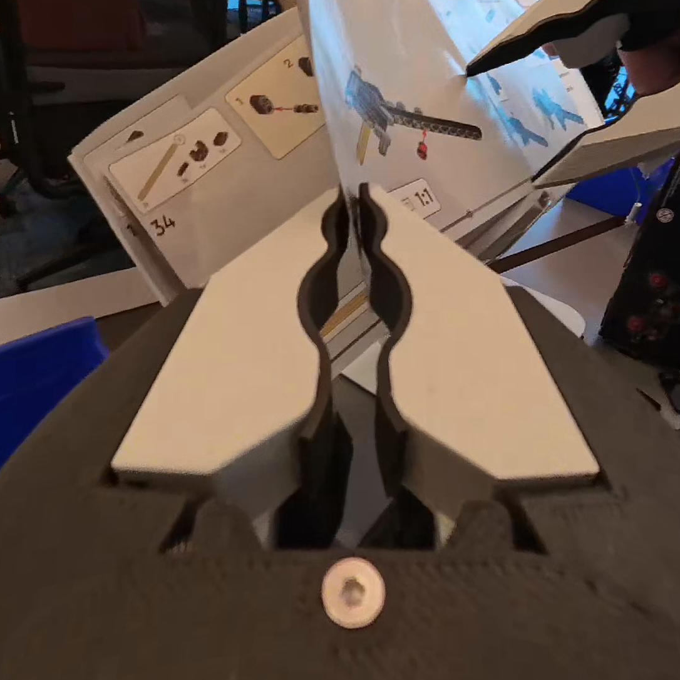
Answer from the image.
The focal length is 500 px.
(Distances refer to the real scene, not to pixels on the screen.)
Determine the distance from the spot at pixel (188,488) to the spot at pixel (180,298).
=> 3.8 centimetres
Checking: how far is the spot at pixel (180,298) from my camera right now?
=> 9.4 centimetres
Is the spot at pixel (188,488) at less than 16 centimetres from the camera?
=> yes
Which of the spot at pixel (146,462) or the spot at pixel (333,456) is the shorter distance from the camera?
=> the spot at pixel (146,462)
